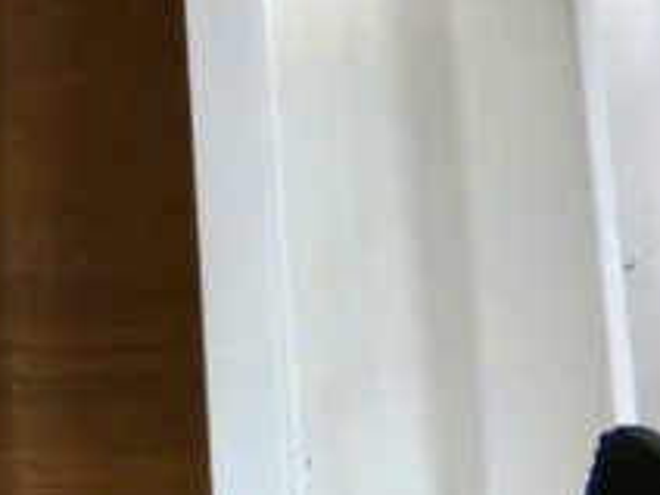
1. Work out how far pixel (624, 116) is from the camera's viewpoint. In centimeters, please. Format: JSON
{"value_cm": 30.0}
2. What's the camera's distance to pixel (589, 247)? In centimeters, please. Format: JSON
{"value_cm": 24.8}
3. How far does the camera sit from pixel (649, 315)? In centimeters, please. Format: JSON
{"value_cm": 30.1}
4. Distance from camera: which is greater, pixel (207, 396) or pixel (421, 73)? Format: JSON
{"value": "pixel (421, 73)"}
5. what's the real distance pixel (624, 116) to pixel (589, 247)
In centimeters, please. Format: JSON
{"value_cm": 6.8}
